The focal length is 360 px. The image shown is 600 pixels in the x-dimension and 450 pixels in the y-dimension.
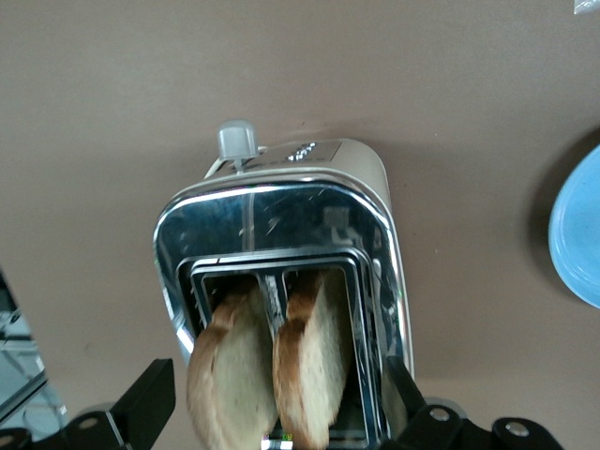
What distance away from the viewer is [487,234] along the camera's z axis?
0.37m

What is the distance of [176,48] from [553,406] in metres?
0.57

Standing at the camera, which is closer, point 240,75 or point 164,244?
point 164,244

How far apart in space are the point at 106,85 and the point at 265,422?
35.8cm

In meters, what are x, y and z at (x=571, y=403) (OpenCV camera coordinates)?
(0.312, 0.203, 0.419)

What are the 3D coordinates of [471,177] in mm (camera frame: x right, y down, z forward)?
(163, -50, 350)

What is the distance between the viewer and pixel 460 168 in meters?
0.35

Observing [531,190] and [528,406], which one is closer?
[531,190]

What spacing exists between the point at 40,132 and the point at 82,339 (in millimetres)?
283

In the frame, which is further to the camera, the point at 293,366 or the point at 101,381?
the point at 101,381

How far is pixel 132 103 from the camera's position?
378 millimetres

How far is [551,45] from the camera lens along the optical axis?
0.30 metres

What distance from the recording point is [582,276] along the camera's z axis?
1.159ft

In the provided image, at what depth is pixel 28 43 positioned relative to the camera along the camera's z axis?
373mm

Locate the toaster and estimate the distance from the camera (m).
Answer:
(282, 206), 0.198 m

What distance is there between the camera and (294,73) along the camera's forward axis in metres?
0.34

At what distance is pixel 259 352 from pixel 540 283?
12.18 inches

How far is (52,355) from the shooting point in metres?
0.53
